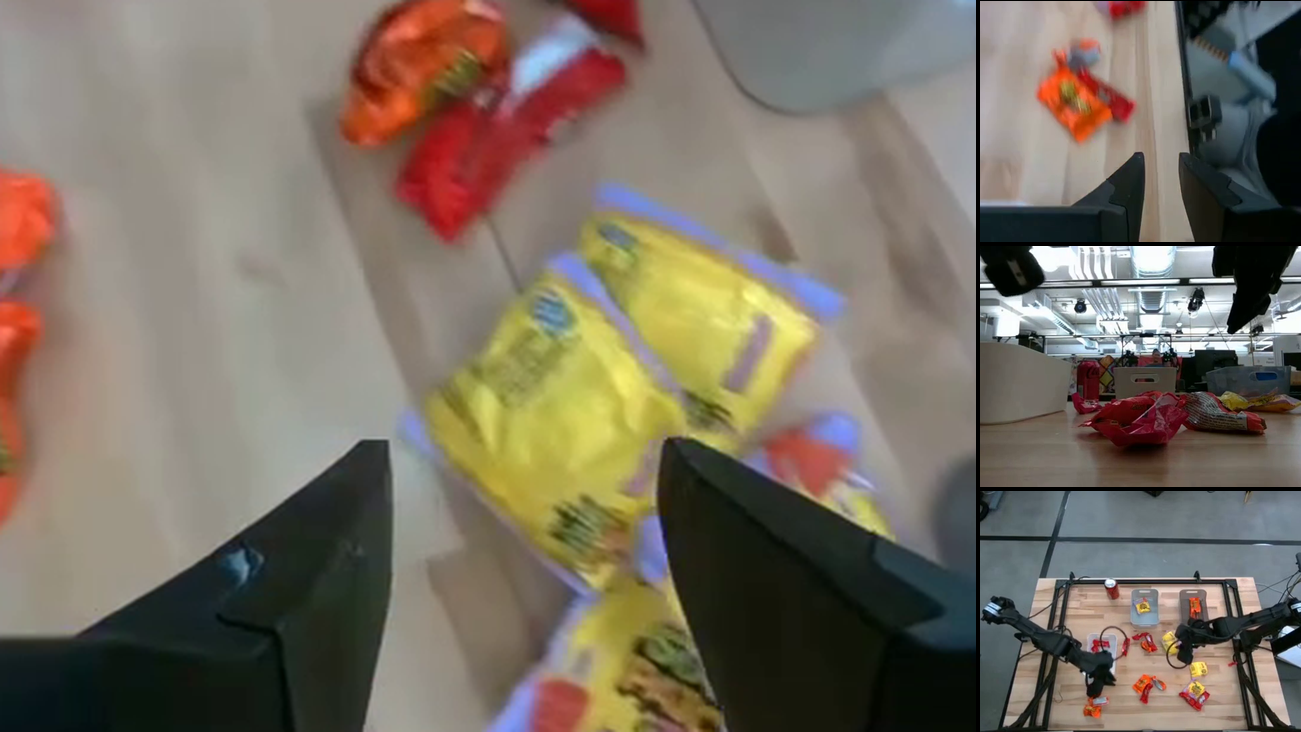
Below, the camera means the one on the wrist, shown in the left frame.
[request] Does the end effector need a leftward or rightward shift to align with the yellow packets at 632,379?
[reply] Right
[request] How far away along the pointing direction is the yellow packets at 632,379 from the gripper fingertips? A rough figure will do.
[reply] Roughly 11cm
